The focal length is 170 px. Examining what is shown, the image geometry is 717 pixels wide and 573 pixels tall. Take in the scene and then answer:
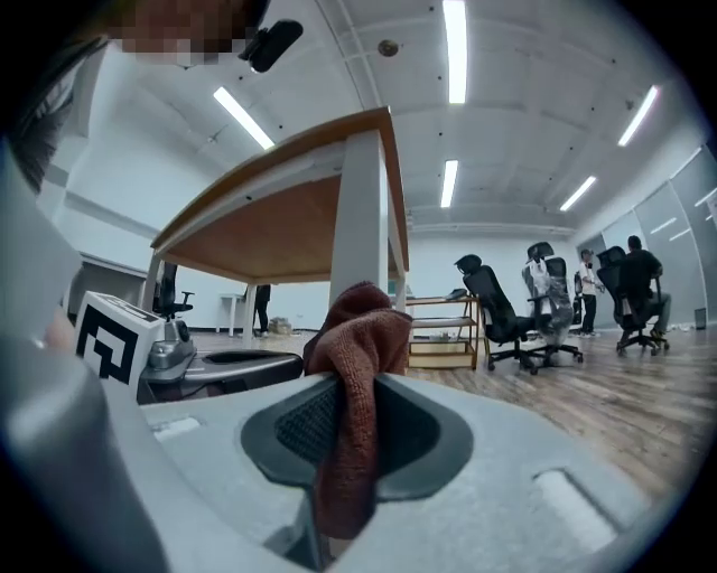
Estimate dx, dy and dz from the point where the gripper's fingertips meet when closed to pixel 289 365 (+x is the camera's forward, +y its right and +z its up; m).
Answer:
(0.039, -0.060, -0.020)

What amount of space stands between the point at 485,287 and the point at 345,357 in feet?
5.166

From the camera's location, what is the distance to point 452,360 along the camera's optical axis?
1.321m

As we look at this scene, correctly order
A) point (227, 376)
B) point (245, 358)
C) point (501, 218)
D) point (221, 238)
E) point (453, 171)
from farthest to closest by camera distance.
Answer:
point (501, 218) → point (453, 171) → point (221, 238) → point (245, 358) → point (227, 376)

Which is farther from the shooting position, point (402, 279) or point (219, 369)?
point (402, 279)

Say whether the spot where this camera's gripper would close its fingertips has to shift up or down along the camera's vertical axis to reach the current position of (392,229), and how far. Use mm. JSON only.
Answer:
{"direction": "up", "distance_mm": 198}

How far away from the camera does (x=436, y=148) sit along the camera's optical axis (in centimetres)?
249.1

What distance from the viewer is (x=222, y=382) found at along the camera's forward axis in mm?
94

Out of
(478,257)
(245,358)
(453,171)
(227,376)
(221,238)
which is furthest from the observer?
(453,171)

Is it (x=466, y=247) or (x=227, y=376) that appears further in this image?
(x=466, y=247)

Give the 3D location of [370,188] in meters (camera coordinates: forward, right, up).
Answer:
(0.173, 0.012, 0.112)

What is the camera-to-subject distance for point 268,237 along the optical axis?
541mm

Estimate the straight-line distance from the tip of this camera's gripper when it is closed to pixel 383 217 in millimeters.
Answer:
149

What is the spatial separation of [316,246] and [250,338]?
999mm

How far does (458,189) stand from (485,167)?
0.853m

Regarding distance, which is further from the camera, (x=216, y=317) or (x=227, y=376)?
(x=216, y=317)

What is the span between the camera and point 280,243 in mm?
588

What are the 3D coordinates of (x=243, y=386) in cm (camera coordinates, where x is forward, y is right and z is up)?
(10.5, -9.0, -7.6)

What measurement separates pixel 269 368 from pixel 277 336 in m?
3.517

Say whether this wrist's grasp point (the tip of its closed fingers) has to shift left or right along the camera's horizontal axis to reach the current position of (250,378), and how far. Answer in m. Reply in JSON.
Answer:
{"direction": "left", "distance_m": 0.080}

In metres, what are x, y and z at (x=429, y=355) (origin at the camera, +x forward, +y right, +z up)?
(1.409, 0.630, -0.606)

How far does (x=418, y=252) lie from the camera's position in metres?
4.155

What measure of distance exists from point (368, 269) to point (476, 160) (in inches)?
167.58

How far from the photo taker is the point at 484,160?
2490 millimetres

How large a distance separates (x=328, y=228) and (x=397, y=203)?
0.219 metres

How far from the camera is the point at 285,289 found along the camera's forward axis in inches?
170.86

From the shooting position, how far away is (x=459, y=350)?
1511 mm
